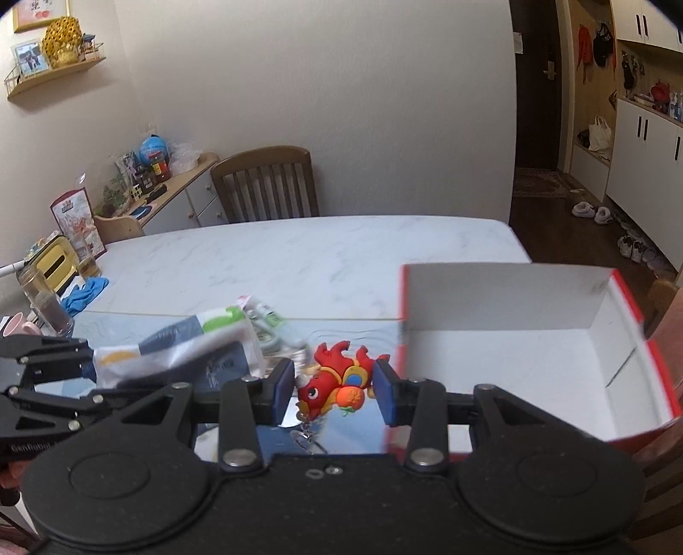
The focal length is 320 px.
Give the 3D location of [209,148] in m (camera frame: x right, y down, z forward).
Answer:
(-0.556, -0.631, 1.229)

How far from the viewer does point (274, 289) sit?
52.1cm

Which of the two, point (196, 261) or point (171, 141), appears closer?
point (196, 261)

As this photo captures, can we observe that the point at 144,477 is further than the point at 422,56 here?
No

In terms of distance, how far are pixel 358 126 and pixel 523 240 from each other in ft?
4.160

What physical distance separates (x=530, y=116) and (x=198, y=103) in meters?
2.621

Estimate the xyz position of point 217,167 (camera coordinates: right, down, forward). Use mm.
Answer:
(-492, -517, 1197)

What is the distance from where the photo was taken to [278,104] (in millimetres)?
1086

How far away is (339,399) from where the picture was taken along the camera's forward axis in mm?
135

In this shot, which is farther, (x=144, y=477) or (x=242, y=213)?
(x=242, y=213)

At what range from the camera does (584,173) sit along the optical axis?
77.04 inches

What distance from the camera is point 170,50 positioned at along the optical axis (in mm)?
917

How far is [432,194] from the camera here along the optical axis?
1.265 m

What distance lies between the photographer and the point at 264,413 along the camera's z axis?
9.3 cm

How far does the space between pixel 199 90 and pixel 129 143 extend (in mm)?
388

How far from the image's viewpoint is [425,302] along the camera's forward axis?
36.7 centimetres

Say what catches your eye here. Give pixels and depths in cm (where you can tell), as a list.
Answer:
- red dragon keychain [335,378]: 14.0 cm
- red box [658,372]

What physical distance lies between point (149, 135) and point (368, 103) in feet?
3.256
